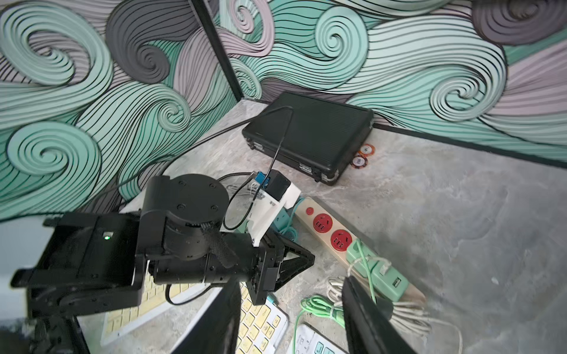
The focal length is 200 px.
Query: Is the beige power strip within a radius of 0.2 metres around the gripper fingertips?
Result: no
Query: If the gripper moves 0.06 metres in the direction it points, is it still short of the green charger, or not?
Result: yes
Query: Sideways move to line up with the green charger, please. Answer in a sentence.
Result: Laterally, the green charger lies away from the gripper tips by 0.130 metres to the right.
